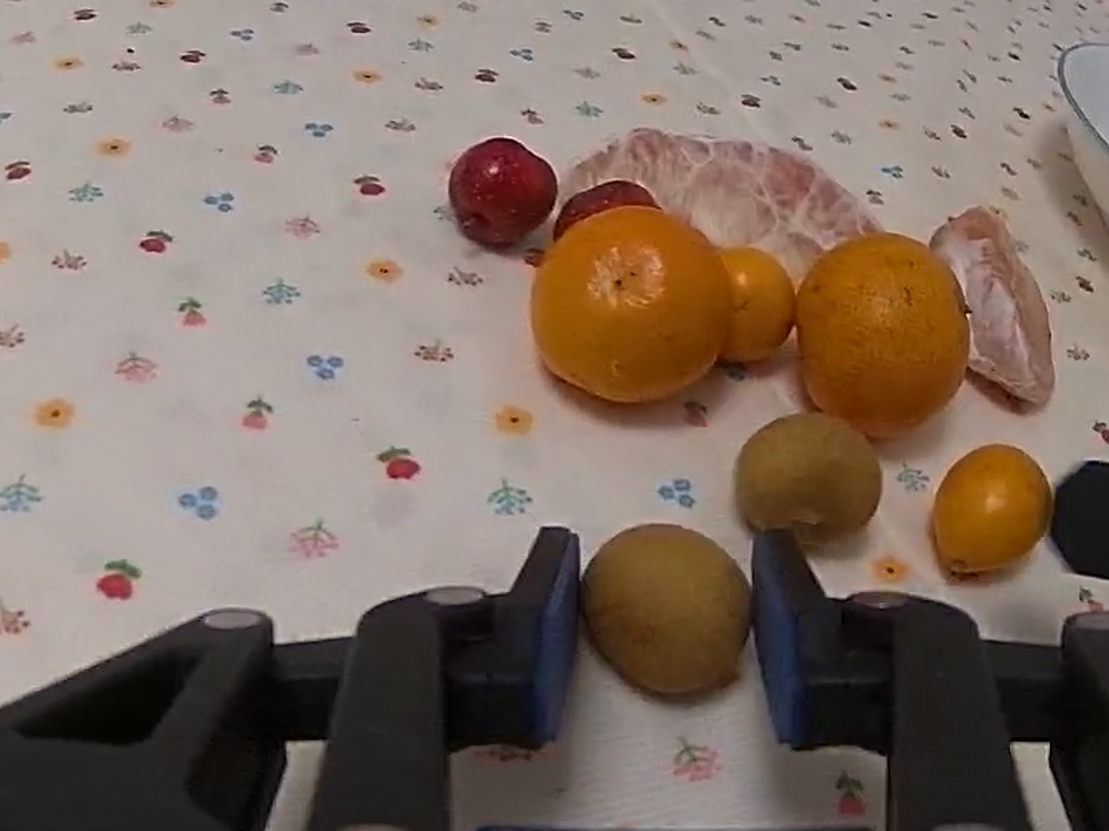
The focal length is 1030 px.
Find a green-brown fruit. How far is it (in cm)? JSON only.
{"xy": [663, 587], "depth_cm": 15.2}
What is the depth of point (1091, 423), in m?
0.25
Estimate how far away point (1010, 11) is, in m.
0.52
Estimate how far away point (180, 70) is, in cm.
25.4
